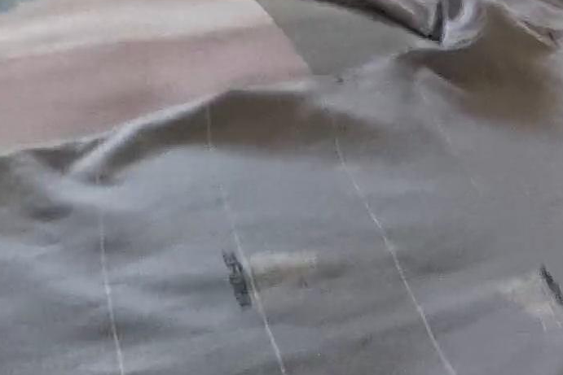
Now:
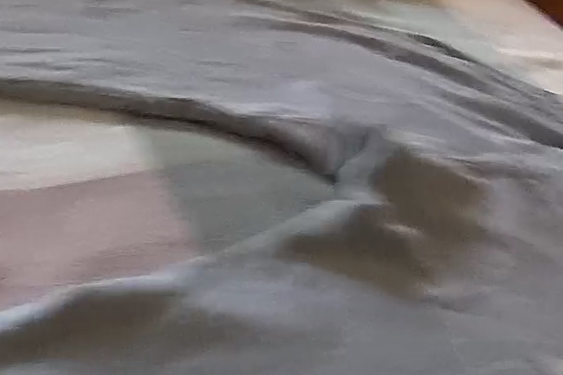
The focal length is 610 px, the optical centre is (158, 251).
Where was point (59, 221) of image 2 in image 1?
[205, 58]
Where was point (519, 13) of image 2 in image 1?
out of view
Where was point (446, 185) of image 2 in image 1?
[521, 41]
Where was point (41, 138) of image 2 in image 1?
[179, 4]
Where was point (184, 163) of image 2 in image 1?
[301, 20]
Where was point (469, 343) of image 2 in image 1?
[546, 157]
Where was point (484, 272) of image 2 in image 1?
[557, 109]
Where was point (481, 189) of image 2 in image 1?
[552, 49]
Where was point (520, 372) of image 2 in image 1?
out of view
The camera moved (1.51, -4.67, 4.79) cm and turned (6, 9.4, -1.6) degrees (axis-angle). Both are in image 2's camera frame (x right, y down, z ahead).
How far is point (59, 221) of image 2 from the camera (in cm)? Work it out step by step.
Same point in image 1: (205, 58)
Lens distortion: too large to triangulate
Depth ≈ 21.7 cm
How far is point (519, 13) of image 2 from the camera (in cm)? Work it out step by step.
Same point in image 1: out of view, so can't triangulate
Depth ≈ 64.5 cm
